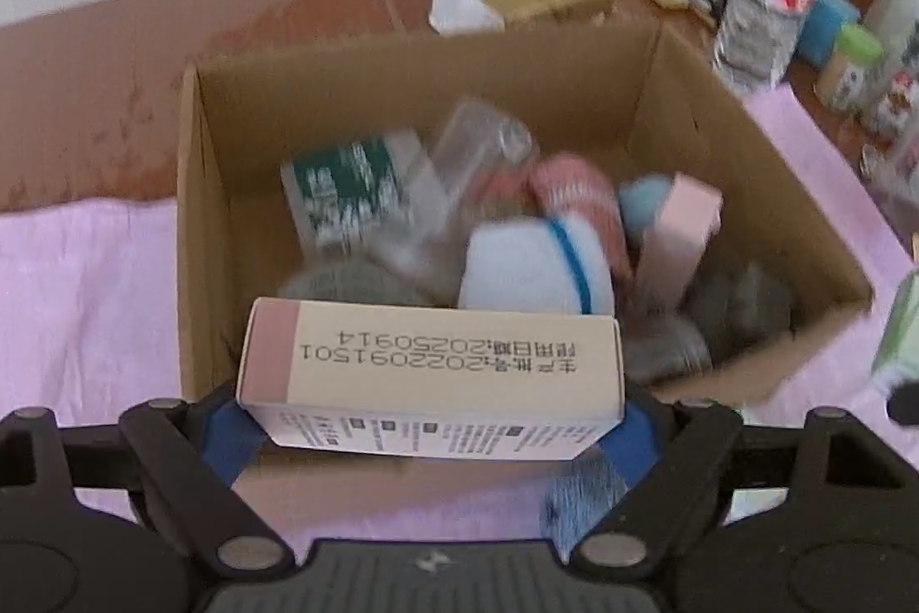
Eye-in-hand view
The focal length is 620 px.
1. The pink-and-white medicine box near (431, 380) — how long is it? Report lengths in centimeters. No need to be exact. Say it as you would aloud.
eight centimetres
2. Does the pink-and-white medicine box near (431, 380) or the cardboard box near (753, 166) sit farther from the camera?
the cardboard box
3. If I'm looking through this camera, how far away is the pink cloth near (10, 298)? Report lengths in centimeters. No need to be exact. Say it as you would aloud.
thirty-two centimetres
